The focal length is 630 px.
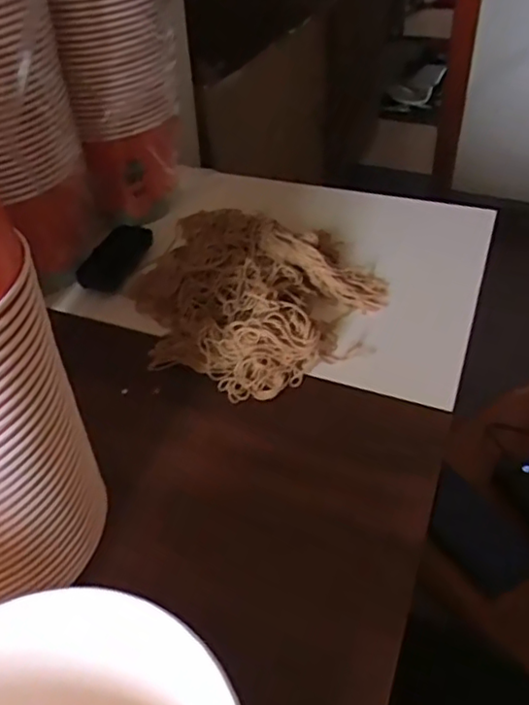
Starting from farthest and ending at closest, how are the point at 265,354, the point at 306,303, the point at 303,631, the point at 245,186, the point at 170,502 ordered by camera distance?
the point at 245,186
the point at 306,303
the point at 265,354
the point at 170,502
the point at 303,631

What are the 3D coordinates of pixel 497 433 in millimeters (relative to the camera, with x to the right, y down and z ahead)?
(320, 108, 909)

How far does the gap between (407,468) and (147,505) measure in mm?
212

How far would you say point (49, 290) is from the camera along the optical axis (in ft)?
2.215

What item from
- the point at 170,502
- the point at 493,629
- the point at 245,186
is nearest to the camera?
the point at 170,502

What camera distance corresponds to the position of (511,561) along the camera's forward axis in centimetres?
77.7

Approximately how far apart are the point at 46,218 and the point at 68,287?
3.73 inches

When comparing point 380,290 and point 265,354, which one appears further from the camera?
point 380,290

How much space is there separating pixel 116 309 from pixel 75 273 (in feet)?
0.223

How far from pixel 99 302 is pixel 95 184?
134 mm

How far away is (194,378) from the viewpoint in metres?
0.598

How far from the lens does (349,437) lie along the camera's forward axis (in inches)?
21.99

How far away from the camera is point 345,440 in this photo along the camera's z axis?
55.5 cm

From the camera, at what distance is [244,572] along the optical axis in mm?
477

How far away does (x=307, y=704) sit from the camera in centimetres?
43.5

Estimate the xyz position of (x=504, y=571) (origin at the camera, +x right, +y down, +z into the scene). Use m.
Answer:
(0.271, 0.245, 0.769)

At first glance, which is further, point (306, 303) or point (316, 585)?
point (306, 303)

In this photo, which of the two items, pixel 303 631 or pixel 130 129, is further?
pixel 130 129

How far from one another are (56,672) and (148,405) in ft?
0.882

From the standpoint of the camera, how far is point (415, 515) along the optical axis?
48.9cm

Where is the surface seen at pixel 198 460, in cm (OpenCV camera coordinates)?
(-5.6, 8.9, 54.0)

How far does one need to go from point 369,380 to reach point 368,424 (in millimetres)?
43

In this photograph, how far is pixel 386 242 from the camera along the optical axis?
932 millimetres
